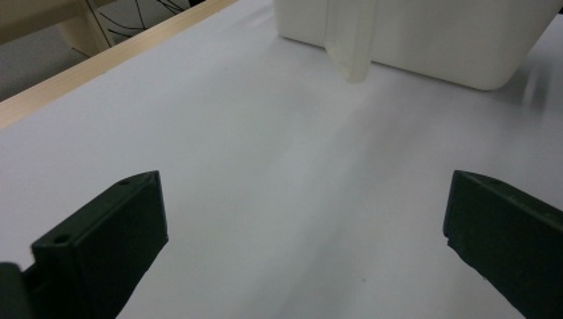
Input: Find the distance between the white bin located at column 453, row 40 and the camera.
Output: 25.8cm.
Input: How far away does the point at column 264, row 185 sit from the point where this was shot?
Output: 22.1cm.
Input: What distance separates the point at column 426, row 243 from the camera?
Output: 18.4cm.
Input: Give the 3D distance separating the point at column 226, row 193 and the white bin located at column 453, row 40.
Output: 24.1cm.
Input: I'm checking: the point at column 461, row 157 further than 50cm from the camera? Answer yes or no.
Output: No.
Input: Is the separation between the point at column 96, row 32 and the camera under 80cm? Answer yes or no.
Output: No.
